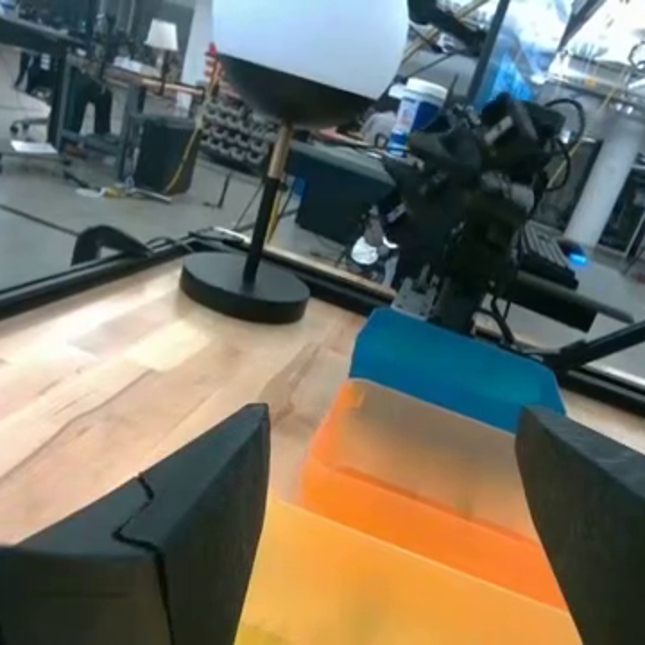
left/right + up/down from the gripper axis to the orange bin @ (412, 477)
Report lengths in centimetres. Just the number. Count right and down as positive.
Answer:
[+3.3, +15.7]
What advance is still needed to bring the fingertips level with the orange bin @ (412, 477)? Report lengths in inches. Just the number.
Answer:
8.4
